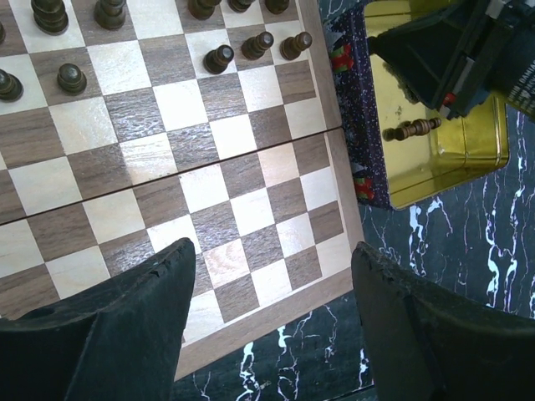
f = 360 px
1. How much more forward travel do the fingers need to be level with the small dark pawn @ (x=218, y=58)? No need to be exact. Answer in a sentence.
The remaining forward travel before the fingers are even with the small dark pawn @ (x=218, y=58) is 14 cm.
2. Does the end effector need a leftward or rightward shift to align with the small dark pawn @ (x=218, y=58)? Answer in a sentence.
Measured against the claw, the small dark pawn @ (x=218, y=58) lies left.
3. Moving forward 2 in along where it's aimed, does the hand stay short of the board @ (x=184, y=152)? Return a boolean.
true
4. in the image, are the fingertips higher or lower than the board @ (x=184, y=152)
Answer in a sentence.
The fingertips are lower in the image.
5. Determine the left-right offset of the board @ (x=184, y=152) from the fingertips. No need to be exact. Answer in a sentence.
The horizontal offset in the image from the tool tip to the board @ (x=184, y=152) is 6 cm left.
